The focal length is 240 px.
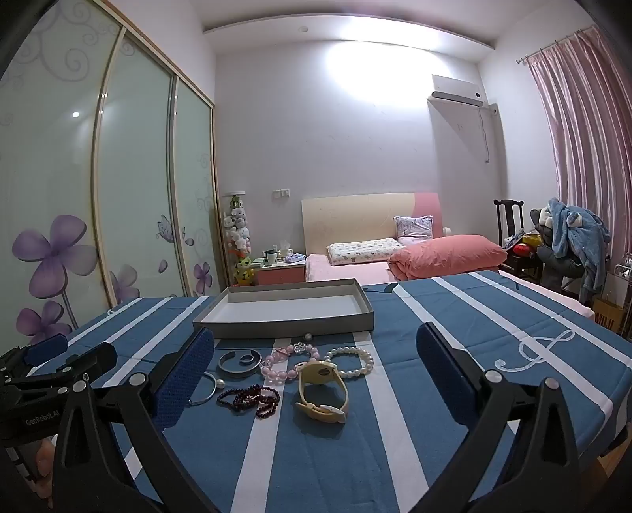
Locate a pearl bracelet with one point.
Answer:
[354,361]

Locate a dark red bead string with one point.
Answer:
(249, 399)

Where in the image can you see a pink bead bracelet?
(283, 361)

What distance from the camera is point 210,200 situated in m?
2.24

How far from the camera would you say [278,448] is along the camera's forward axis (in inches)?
6.99

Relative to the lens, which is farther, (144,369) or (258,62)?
(258,62)

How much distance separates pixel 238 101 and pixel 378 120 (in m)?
1.56

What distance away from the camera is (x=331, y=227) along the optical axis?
2.41 m

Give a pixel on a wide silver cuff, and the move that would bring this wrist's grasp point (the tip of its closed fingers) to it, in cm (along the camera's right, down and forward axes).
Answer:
(239,363), offset (-11.5, 12.4, 19.8)

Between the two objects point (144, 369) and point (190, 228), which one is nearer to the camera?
point (144, 369)

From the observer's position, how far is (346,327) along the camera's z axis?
1.291 ft

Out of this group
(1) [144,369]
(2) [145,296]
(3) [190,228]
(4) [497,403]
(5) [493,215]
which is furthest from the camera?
(5) [493,215]

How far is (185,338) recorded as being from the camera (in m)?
0.40

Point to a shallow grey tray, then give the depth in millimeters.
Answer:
(284, 326), 392 millimeters

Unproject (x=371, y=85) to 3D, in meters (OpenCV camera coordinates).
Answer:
(0.635, -1.937, 2.217)

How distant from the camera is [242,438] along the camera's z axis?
0.19m

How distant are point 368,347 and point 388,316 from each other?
0.11 m

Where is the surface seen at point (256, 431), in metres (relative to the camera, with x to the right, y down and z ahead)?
(-0.061, 0.182, 0.200)

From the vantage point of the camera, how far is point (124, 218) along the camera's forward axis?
3.374ft

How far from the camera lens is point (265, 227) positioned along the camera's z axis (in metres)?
2.47

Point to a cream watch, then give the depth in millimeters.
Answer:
[324,389], 265 millimeters

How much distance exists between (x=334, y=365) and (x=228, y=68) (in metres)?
3.21

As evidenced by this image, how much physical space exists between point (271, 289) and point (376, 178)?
2.15 metres
